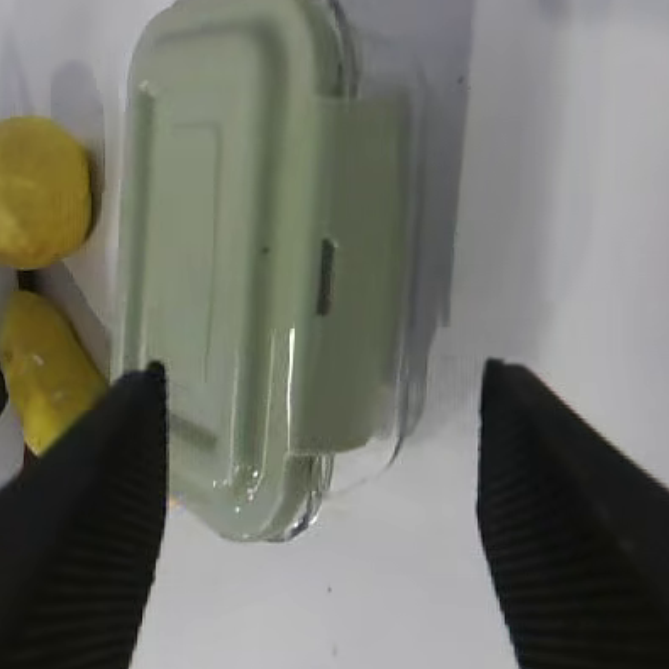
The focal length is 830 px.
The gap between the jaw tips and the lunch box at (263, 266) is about 8.5 centimetres.
